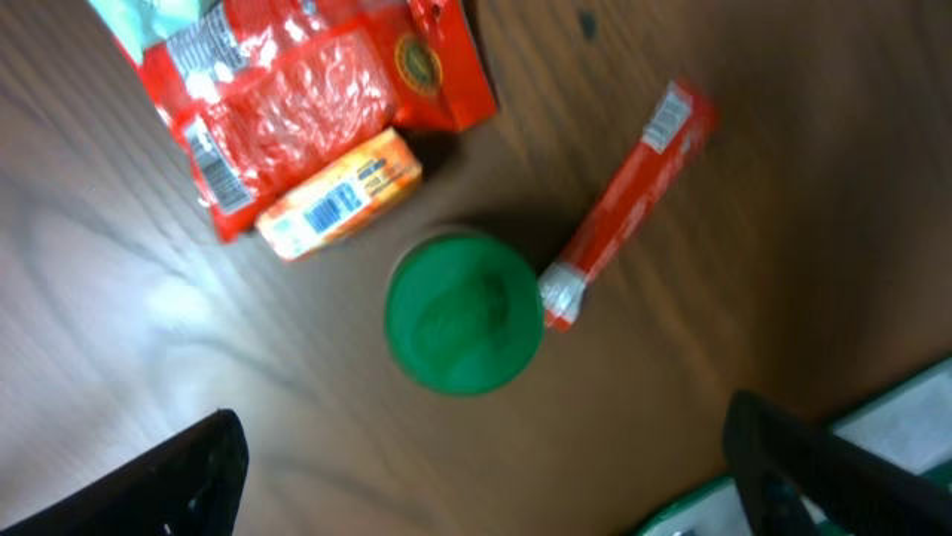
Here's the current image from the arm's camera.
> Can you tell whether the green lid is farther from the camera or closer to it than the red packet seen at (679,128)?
closer
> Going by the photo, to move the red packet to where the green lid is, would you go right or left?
left
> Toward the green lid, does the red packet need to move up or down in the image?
down
